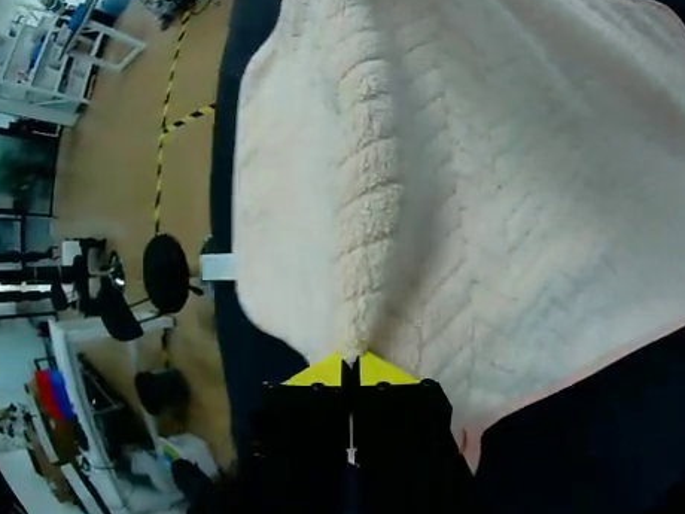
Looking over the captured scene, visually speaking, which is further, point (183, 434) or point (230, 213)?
point (183, 434)

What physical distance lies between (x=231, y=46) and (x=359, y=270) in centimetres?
40.2

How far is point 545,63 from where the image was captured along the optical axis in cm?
14.2

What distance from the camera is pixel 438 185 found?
0.139 meters

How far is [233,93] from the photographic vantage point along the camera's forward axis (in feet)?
1.114

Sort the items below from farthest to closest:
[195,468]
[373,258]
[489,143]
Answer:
[195,468]
[489,143]
[373,258]

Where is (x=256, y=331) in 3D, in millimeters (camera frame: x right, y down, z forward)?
(-95, 84, 336)

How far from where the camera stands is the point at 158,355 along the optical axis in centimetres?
156.0

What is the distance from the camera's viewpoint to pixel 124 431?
1.699m

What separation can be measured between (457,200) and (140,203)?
6.490 feet

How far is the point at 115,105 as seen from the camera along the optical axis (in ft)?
6.129

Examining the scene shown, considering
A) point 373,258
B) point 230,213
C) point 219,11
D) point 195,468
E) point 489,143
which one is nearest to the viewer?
point 373,258

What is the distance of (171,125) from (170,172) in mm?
281

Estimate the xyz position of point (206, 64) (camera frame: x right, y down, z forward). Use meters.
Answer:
(-0.746, -1.020, 1.356)

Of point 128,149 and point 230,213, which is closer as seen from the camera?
point 230,213

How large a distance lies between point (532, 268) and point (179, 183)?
163.6cm

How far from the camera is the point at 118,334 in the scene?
871 mm

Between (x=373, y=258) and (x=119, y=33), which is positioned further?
(x=119, y=33)

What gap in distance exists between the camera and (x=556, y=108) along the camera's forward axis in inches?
5.63

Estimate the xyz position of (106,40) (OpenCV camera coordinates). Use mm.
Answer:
(-2663, -2311, 2120)

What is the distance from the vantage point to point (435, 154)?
13.8 cm

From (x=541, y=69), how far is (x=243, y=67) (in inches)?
13.35

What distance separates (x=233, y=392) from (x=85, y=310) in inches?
88.10
